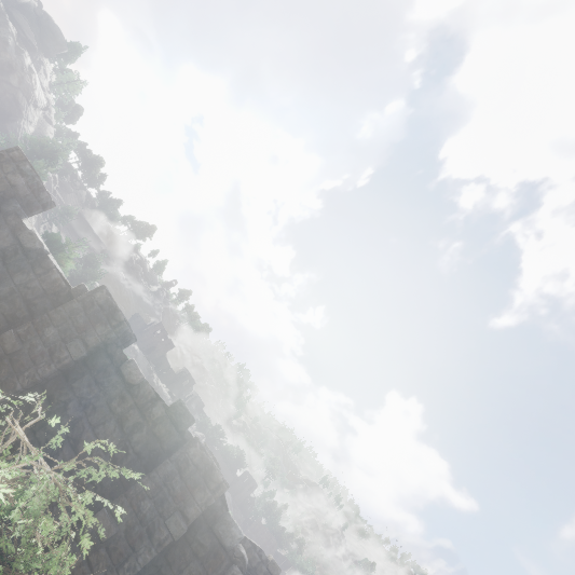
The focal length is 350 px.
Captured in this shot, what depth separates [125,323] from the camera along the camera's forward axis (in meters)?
8.18

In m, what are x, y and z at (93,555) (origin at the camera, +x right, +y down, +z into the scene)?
(-3.59, 4.93, 6.28)

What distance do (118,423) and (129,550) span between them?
2406 millimetres

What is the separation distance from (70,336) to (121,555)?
14.8 feet

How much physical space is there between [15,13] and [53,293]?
76244mm

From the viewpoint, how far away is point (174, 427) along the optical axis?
7836mm

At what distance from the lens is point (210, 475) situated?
727 centimetres

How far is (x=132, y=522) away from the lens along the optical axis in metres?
6.62

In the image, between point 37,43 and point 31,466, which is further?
point 37,43

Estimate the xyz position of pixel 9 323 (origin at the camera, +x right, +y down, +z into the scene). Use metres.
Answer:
(-6.44, 0.83, 7.96)

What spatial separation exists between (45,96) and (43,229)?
3021 cm

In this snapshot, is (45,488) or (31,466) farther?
(31,466)

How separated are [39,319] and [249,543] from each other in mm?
13323

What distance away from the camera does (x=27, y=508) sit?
84.7 inches

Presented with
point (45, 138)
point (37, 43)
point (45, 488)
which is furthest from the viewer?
point (37, 43)

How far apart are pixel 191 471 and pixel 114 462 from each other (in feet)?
5.45

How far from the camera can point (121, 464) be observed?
7306 mm

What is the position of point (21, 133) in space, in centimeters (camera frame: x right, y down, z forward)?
(-4004, -2303, 5218)

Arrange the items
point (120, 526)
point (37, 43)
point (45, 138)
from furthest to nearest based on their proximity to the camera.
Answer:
point (37, 43), point (45, 138), point (120, 526)

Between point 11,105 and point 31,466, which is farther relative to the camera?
point 11,105

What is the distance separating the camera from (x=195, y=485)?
280 inches

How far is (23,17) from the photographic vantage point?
58.2 m

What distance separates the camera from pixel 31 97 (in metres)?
51.4
